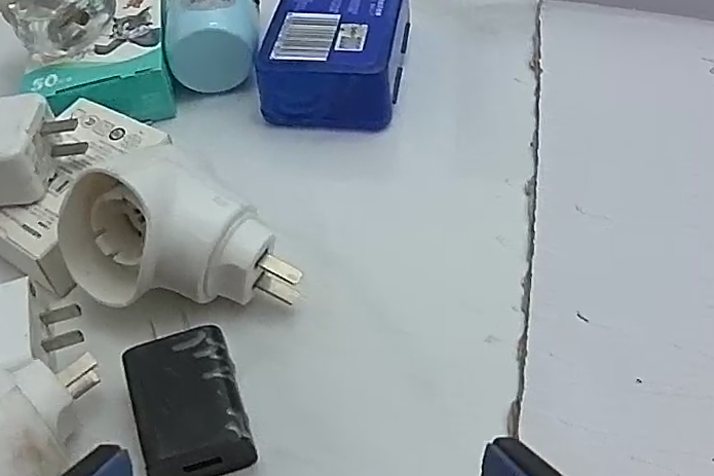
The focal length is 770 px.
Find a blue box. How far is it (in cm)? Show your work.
Location: (340, 31)
Endpoints: (261, 43), (405, 50)
Size in the image = sqrt((405 - 261)^2 + (50 - 43)^2) = 144 px
Real size: about 6.3 cm
Distance from the camera = focal length * real size / size in the image = 770 * 6.3 / 144 = 33.7 cm
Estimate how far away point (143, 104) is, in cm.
34.1
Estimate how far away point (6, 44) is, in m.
0.419
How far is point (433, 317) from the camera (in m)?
0.268
